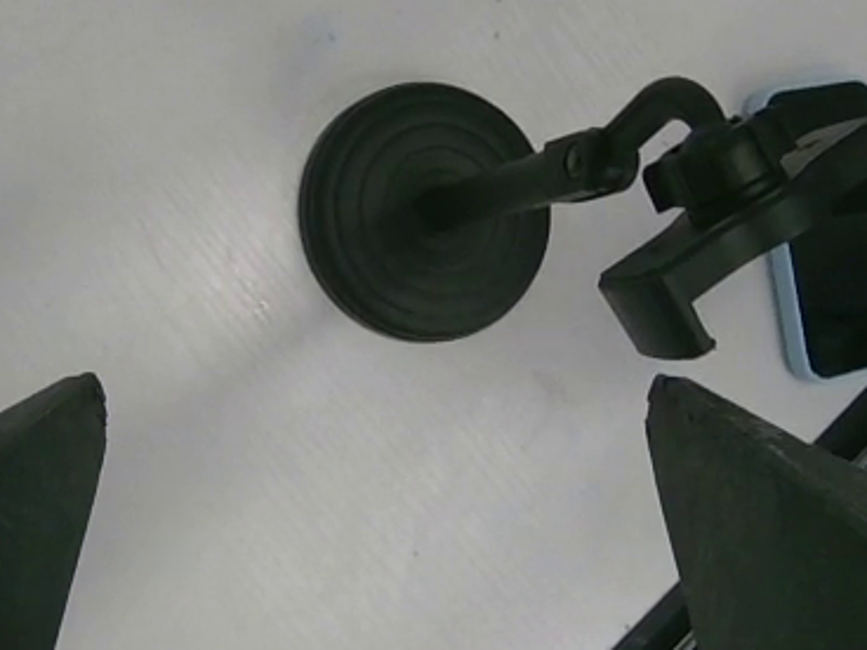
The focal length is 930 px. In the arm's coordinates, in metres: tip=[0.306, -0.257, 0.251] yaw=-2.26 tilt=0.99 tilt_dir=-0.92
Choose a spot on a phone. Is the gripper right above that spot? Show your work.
Phone: at (842, 286)
Where the gripper would land: (190, 367)
Offset right in the picture ≈ 0.321 m
Offset up in the picture ≈ 0.038 m
Picture right, in the arm's axes = (cos(yaw), sin(yaw)) = (cos(-2.26), sin(-2.26)) = (-0.636, -0.772)
Picture up, in the arm's axes = (-sin(yaw), cos(yaw)) = (0.772, -0.636)
Move = offset right · picture right + offset up · picture up = 0.321 · (-0.636, -0.772) + 0.038 · (0.772, -0.636) = (-0.175, -0.272) m
Goal = tip + move = (0.306, -0.257) + (-0.175, -0.272) = (0.131, -0.529) m
Length of the move = √((-0.175)² + (-0.272)²) = 0.323 m
Lined up (within 0.02 m)? 0.323 ≥ 0.02, so no
